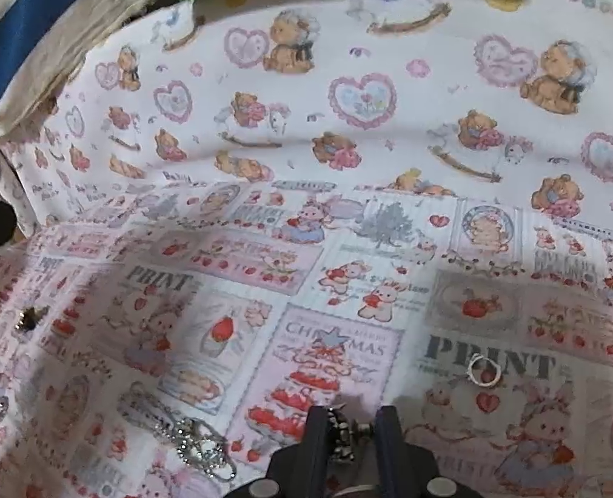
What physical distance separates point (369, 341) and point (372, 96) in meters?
0.12

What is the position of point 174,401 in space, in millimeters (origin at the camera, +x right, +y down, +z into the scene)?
(-57, 61, 141)

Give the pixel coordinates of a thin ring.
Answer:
[483, 369]

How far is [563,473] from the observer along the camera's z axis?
84 millimetres

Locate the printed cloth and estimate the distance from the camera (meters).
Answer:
[294,289], 0.173 meters

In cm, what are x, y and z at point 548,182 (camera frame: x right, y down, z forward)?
(12.6, -4.2, 16.6)

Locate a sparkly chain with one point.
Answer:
(197, 440)

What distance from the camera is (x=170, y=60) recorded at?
0.682 ft

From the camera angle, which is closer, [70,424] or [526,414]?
[526,414]

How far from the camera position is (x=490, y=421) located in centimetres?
10.7

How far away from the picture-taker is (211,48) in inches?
7.58

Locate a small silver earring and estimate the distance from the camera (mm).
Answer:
(345, 441), 111 mm

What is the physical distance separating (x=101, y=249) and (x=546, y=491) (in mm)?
301

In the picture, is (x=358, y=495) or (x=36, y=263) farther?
(x=36, y=263)

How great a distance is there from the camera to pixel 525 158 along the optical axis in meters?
0.16

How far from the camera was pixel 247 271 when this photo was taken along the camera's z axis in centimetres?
18.8

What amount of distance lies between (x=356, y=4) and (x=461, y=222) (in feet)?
0.41

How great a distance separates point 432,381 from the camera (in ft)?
0.41

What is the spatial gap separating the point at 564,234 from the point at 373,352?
0.404 ft

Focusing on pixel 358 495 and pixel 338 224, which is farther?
pixel 338 224

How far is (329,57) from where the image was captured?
0.568 ft
